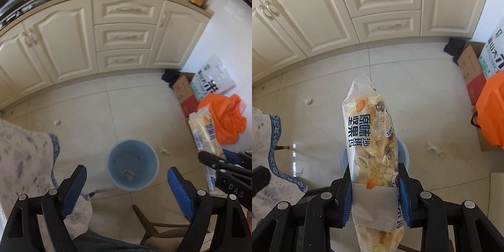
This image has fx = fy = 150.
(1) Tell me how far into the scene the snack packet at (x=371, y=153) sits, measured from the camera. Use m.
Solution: 0.101
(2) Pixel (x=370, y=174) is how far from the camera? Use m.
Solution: 0.099
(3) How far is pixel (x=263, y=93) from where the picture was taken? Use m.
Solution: 1.027
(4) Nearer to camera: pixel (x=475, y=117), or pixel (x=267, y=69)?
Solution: pixel (x=475, y=117)
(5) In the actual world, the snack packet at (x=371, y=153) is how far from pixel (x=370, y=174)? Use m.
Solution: 0.015
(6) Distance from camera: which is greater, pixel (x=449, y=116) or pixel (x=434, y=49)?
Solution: pixel (x=434, y=49)
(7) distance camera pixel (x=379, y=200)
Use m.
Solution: 0.096
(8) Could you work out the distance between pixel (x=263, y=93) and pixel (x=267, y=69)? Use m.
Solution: 0.245
